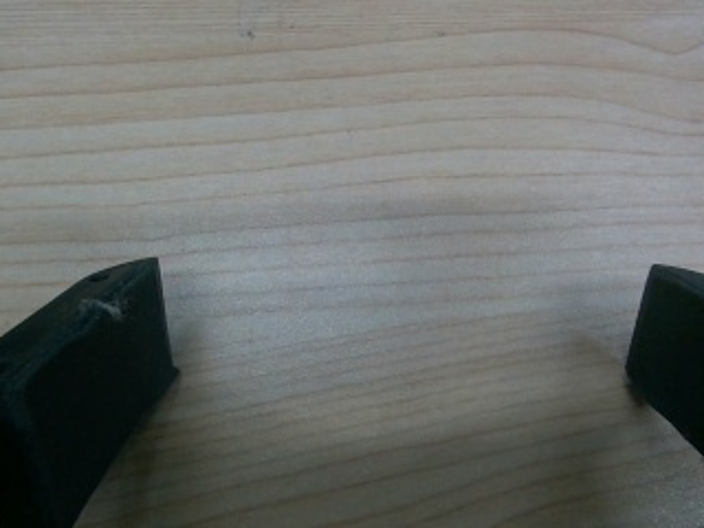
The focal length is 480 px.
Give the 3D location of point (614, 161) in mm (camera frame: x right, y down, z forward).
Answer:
(68, -27, 123)

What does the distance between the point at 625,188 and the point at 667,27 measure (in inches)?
2.40

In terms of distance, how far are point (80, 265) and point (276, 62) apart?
7.6cm

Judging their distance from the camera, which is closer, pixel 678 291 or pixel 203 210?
pixel 678 291

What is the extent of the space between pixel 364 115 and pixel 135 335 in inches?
3.27

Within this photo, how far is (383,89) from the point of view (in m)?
0.133

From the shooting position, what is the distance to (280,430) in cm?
9.6

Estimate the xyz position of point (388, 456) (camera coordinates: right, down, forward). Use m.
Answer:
(0.007, 0.038, 0.094)

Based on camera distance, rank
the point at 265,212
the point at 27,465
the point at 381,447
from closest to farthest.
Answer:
the point at 27,465, the point at 381,447, the point at 265,212

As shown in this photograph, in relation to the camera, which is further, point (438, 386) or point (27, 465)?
point (438, 386)

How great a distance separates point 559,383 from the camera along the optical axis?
100 millimetres

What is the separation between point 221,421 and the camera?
0.319ft

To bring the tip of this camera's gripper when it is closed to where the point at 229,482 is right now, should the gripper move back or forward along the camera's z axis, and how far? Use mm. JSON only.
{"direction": "back", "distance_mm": 21}

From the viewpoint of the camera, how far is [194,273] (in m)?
0.111

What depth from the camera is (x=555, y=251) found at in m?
0.112

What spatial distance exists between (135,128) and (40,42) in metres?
0.046

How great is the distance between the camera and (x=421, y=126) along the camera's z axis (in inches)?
5.04

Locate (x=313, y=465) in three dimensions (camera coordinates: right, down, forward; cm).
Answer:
(-0.8, 3.9, 9.3)

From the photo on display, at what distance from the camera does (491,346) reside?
10.3 cm

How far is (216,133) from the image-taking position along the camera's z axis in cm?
12.7

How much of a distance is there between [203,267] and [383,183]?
48mm

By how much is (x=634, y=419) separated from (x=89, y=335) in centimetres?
10.1

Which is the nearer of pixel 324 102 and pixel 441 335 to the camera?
pixel 441 335

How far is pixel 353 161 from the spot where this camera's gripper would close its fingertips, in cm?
3.7

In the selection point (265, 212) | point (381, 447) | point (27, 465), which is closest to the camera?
point (27, 465)

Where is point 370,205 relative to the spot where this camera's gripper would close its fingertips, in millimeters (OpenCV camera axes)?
(-6, -22, 5)

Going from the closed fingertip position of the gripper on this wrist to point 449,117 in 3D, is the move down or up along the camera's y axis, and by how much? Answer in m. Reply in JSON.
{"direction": "up", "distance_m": 0.047}
